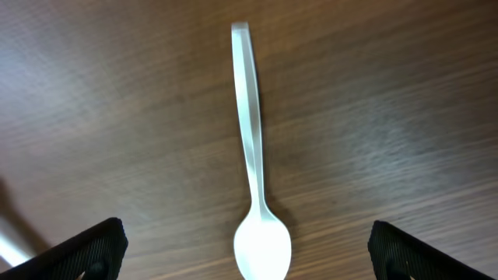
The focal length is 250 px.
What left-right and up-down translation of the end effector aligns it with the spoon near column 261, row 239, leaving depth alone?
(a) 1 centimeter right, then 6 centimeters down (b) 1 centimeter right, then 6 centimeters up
a
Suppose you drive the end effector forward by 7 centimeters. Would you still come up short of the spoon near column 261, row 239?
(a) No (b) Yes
a
